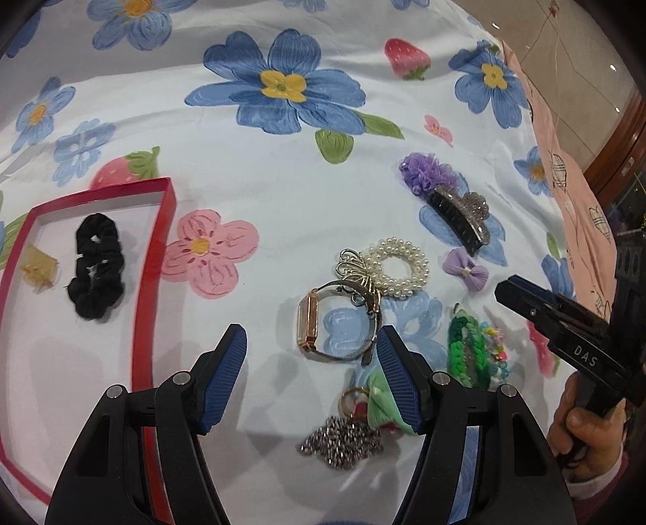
Give me the range from the camera to the spot at (330,437). Use centimeters. Answer: 13
Estimate depth: the spot at (202,164). Use centimeters. Answer: 22
Give the 3D distance separating the spot at (202,164) and the spot at (330,437). Use centimeters. Answer: 26
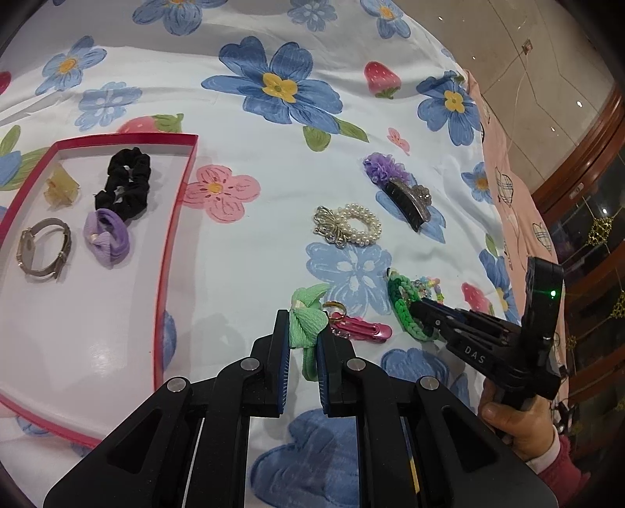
Give me the range from the camera to the spot at (324,141). Use centimeters. Answer: 34
Estimate depth: the spot at (411,175). Use centimeters. Answer: 43
Give the 3D distance separating the spot at (324,141) and the spot at (200,203). Use centimeters. Answer: 23
